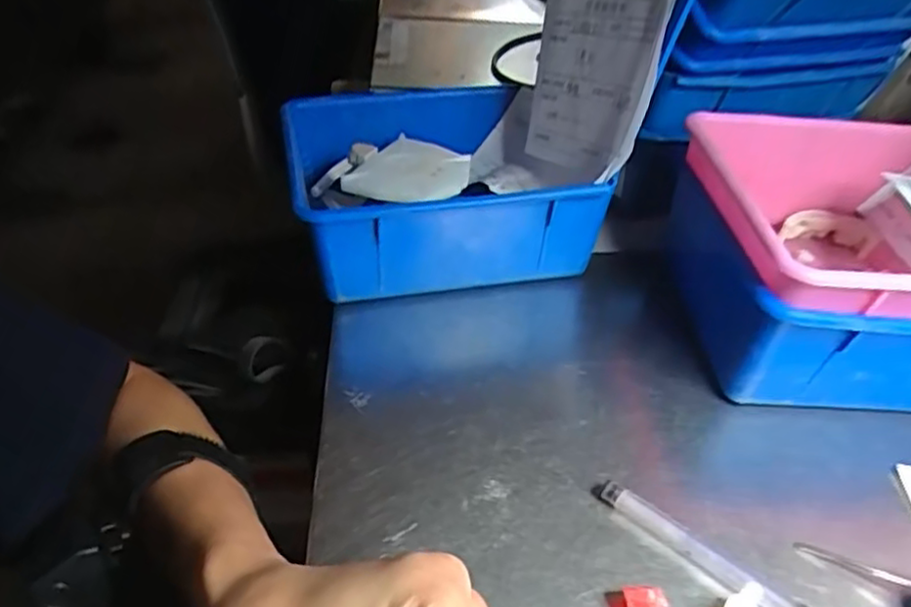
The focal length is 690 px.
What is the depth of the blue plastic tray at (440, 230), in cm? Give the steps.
Edges: (297, 216), (614, 180)
Real size ≈ 19.6 cm
Size in the image = √((614 - 297)² + (216 - 180)²) = 319 px
Distance = focal length · real size / size in the image = 690 · 19.6 / 319 = 42.4 cm
